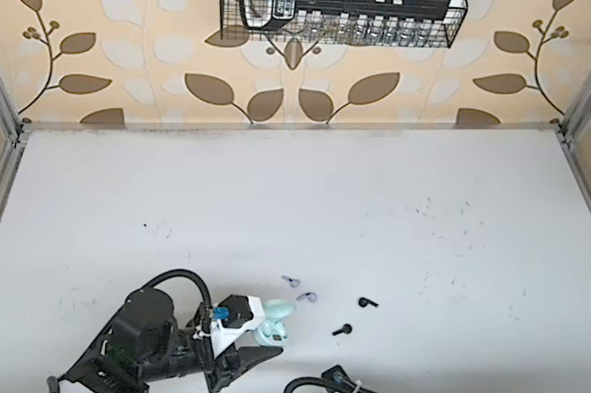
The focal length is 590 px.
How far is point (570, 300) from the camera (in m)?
0.97
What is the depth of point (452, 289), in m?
0.99
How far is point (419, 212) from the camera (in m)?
1.09
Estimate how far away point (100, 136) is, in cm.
122.0
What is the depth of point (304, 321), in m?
0.98
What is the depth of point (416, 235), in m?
1.06
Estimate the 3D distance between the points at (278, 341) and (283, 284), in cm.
23.2
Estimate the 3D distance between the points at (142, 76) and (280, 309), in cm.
59.3
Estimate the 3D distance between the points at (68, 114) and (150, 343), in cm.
73.0
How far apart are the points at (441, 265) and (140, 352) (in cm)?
59.1
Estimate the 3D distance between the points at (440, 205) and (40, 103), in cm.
83.4
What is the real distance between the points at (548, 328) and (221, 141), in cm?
68.7
